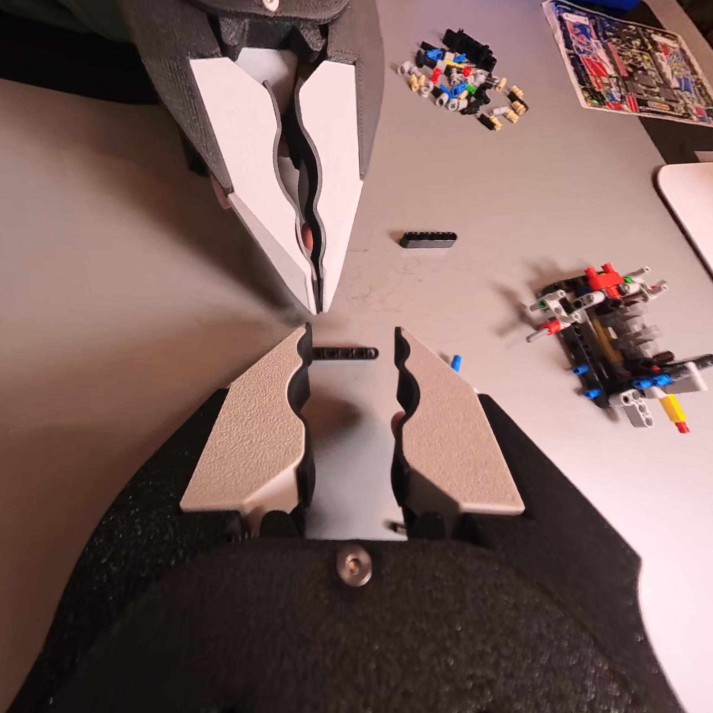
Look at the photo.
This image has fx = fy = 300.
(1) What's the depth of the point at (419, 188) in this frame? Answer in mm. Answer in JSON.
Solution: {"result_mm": 224}
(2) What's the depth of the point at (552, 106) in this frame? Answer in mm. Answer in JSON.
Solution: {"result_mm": 284}
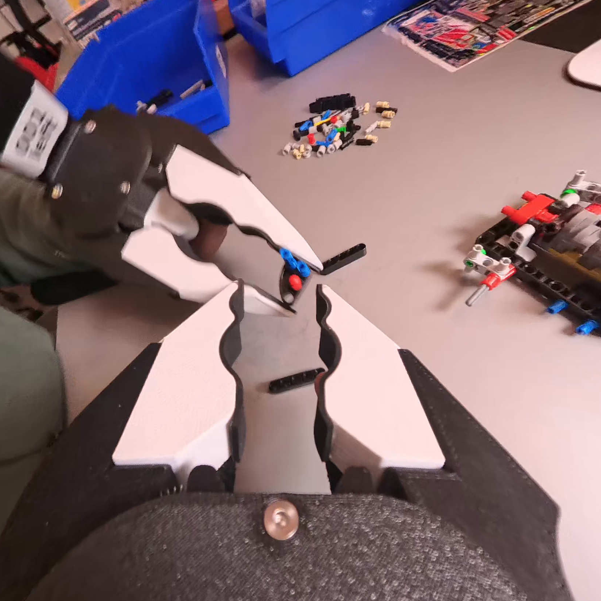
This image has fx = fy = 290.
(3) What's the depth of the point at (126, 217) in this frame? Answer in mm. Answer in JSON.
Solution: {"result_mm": 161}
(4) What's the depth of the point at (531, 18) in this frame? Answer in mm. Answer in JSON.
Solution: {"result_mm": 334}
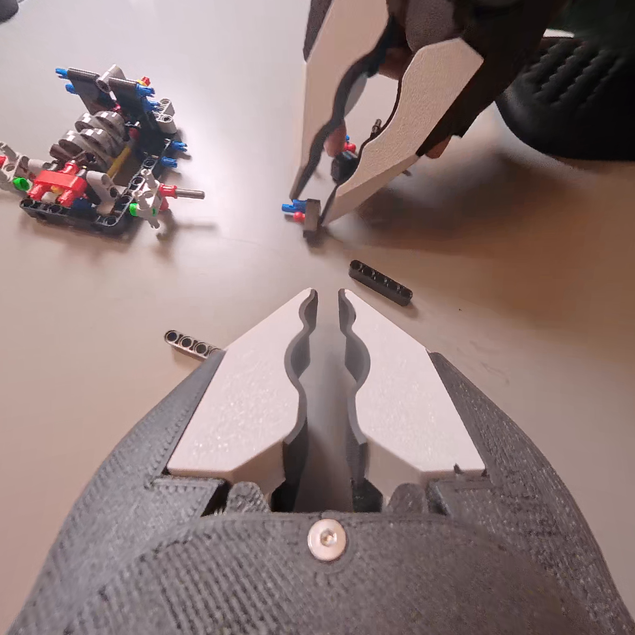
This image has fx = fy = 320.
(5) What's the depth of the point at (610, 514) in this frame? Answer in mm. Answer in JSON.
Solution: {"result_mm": 139}
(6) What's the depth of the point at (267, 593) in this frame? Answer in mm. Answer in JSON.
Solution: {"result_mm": 44}
